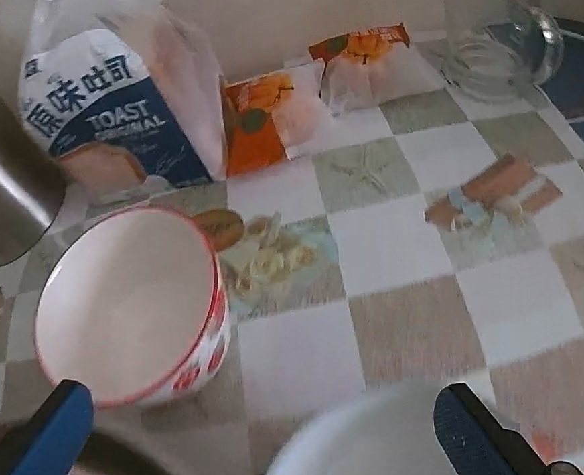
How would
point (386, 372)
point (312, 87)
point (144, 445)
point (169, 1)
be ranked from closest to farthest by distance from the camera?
point (144, 445)
point (386, 372)
point (312, 87)
point (169, 1)

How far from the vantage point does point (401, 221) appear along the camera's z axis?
258 millimetres

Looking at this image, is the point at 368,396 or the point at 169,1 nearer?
the point at 368,396

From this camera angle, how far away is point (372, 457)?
0.159 m

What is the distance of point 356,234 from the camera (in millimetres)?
260

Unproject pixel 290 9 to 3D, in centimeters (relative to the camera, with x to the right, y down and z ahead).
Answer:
(0.3, -21.9, 35.2)

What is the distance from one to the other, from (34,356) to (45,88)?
19.5 centimetres

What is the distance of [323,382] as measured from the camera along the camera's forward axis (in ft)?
0.693

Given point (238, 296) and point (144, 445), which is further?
point (238, 296)

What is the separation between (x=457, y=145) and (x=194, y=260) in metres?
0.206

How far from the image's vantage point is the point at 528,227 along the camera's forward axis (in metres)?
0.236

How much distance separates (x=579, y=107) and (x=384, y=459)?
0.324 m

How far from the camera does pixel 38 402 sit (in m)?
0.233

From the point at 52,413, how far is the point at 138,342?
0.547 feet

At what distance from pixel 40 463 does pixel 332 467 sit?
0.409ft

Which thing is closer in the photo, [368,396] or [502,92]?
[368,396]

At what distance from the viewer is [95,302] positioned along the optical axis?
0.231 metres

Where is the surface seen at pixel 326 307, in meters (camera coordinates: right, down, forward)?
(0.020, 0.041, 0.236)

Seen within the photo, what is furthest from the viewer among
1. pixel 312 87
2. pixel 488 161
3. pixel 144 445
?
pixel 312 87

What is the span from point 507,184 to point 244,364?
21.1 centimetres

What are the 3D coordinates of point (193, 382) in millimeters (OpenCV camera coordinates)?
(-48, 72, 191)

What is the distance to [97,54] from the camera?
215mm

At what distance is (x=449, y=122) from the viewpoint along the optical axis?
301mm
